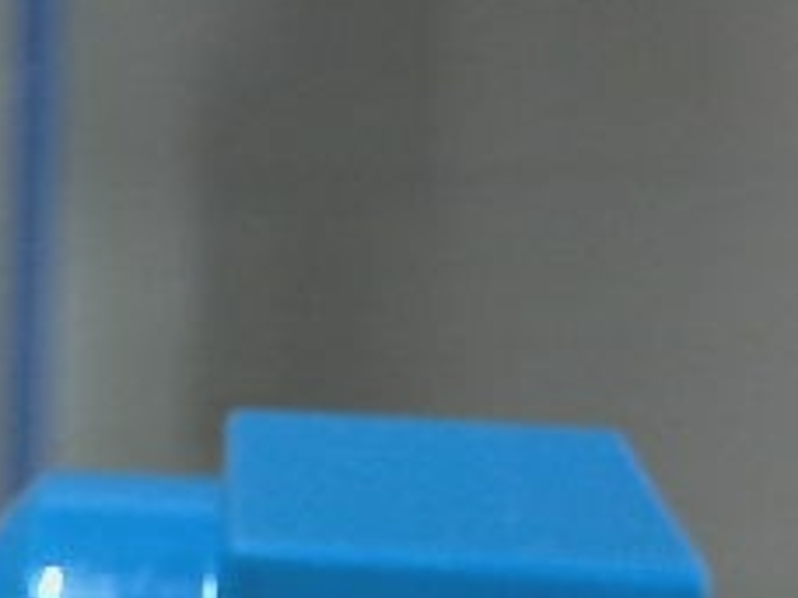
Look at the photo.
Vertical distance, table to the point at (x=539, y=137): 0.0 centimeters
